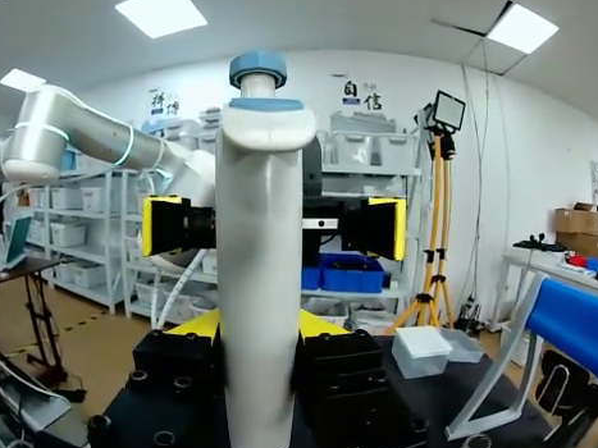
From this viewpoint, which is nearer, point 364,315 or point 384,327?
point 384,327

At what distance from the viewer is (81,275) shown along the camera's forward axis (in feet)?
6.929

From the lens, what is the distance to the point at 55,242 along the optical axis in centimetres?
208.2

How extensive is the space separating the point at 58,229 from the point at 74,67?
1.913m

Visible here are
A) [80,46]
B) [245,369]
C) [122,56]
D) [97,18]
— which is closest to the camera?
[245,369]

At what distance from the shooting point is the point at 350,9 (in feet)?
5.244

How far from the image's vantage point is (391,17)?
1628 millimetres

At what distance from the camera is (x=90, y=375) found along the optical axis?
1.093 meters

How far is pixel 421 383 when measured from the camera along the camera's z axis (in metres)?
0.447

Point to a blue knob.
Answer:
[258,65]

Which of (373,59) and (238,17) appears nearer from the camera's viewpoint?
(238,17)

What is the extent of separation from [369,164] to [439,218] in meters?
0.886

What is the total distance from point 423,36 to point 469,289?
2370 mm

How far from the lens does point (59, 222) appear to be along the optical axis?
2.398 m

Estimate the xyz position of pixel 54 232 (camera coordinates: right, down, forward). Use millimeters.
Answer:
(-2671, 132, 2074)

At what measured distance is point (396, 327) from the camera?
1648mm

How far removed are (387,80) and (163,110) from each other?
2.291m

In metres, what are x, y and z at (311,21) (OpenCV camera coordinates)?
(0.172, -1.671, 1.785)
